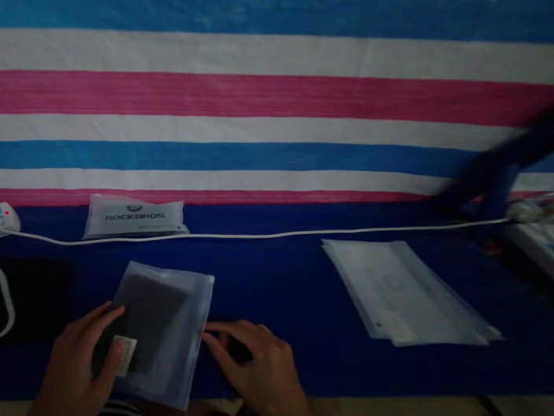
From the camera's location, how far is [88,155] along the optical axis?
0.371m

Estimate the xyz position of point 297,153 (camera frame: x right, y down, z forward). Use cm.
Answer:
(3.1, -13.5, 53.0)

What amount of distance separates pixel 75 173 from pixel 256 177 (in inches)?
14.32

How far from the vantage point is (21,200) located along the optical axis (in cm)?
36.9

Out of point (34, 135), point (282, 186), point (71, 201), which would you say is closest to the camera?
point (34, 135)

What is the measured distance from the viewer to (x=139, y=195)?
46.4 cm

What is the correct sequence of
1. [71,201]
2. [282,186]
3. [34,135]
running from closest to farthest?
[34,135]
[71,201]
[282,186]

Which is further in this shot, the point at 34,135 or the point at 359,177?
the point at 359,177

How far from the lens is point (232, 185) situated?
0.540 meters

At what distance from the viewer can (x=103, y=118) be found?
33.9 centimetres

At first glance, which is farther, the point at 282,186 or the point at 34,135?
the point at 282,186

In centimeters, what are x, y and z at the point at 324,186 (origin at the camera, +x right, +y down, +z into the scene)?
(8.6, -5.9, 61.1)

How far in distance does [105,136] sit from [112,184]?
0.428 ft

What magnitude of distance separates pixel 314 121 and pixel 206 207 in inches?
11.08

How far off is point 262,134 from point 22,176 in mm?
462

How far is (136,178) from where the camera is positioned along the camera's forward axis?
17.46 inches

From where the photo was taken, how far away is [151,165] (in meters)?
0.438

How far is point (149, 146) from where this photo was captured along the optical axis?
40.8 centimetres

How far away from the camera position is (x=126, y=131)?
370mm

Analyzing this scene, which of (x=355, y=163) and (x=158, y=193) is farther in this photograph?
(x=355, y=163)

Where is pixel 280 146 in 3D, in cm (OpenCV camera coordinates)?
(0.3, -14.8, 50.8)

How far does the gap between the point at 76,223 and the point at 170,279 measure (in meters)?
0.280

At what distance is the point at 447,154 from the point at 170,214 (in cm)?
51.3
